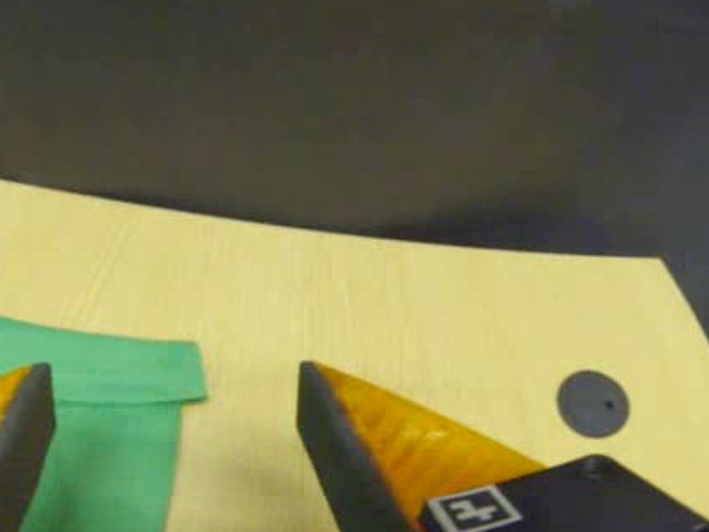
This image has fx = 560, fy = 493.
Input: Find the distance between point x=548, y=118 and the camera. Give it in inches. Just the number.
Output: 12.0
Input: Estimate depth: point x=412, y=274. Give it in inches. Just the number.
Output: 13.5
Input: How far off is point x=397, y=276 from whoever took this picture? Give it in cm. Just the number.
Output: 33.9
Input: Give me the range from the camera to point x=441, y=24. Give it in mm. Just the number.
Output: 247
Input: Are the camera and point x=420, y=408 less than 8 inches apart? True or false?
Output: True.
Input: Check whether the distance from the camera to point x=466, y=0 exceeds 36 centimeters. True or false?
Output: False.
